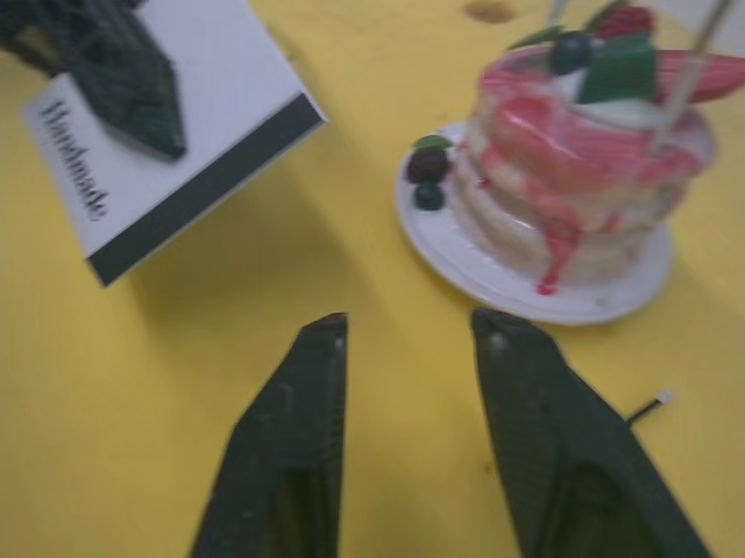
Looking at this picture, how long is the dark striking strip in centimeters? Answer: 8.1 centimetres
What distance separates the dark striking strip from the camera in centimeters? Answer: 13.0 centimetres
